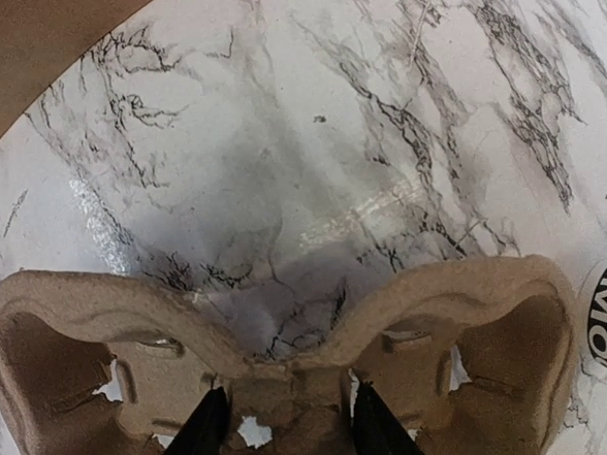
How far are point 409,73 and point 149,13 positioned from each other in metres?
0.131

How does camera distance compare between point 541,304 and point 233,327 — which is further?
point 233,327

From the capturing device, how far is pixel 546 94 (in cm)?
15.9

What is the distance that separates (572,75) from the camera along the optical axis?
16.0cm

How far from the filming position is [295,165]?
0.149m

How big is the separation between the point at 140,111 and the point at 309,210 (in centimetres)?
8.9

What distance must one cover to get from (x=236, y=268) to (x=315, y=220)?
0.128 ft

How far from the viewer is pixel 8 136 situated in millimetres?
139

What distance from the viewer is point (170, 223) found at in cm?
14.6

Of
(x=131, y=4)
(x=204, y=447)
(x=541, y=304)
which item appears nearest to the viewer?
(x=204, y=447)

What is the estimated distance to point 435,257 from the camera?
6.06 inches

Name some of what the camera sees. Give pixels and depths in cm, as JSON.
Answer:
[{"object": "cup carrier", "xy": [287, 387], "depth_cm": 7.4}]

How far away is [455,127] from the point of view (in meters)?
0.154

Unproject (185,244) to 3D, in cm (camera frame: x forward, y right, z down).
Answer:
(14.6, -5.0, 0.7)

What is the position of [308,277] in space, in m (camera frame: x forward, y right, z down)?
(0.150, 0.002, 0.021)

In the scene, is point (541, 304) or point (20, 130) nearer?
point (541, 304)

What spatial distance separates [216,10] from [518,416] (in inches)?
8.68

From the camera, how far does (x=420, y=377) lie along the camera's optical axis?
0.115 meters
